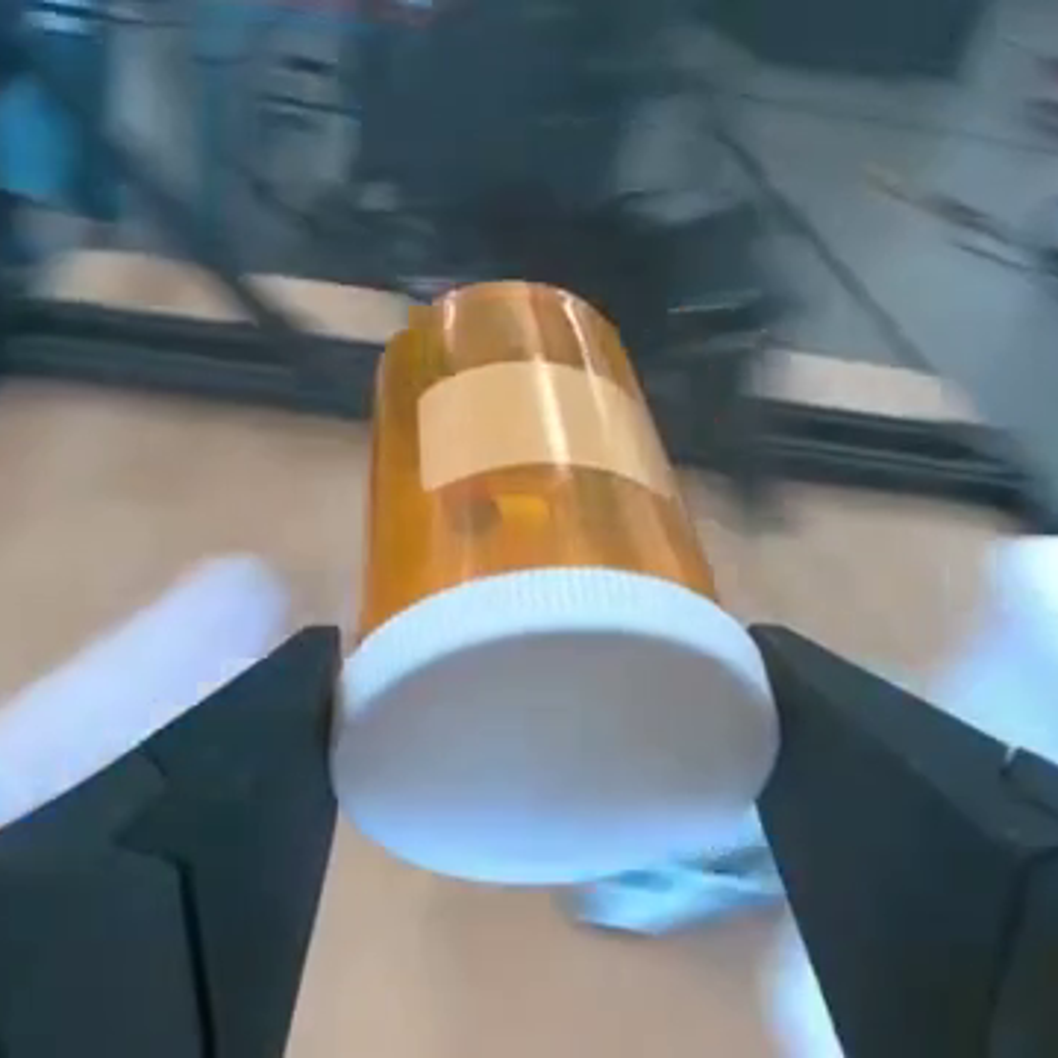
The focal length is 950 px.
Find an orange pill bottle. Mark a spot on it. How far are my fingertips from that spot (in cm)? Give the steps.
Where the fingertips would meet: at (520, 685), depth ≈ 10.9 cm
Orange pill bottle: at (559, 724), depth ≈ 8.5 cm
Forward = object depth - fingertip depth = 8.5 - 10.9 = -2.4 cm
Right of the fingertips ≈ 0.1 cm
Down from the fingertips ≈ -0.1 cm
Total distance = √(forward² + right² + down²) = √((-2.4)² + 0.1² + (-0.1)²) = 2.4 cm
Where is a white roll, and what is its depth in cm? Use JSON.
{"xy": [142, 674], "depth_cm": 38.4}
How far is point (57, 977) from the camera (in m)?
0.042
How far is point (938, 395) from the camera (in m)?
0.790
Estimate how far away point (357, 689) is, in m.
0.086
